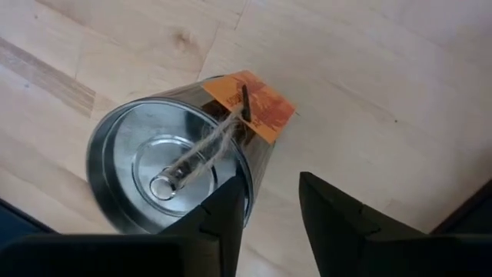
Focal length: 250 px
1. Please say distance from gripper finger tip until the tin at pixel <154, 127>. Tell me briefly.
Looks like 5.6 centimetres.
